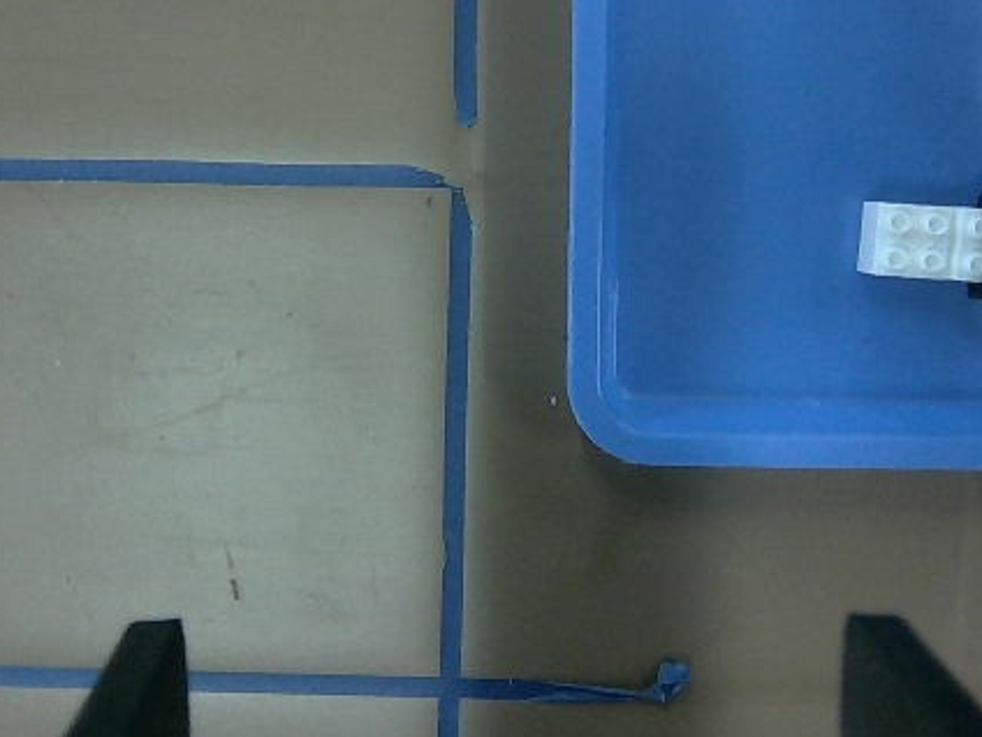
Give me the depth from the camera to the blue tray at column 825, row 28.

48.9cm, roughly.

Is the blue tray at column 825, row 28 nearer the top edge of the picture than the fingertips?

Yes.

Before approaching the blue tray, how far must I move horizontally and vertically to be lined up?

Jog 16.2cm right and 11.7cm up.

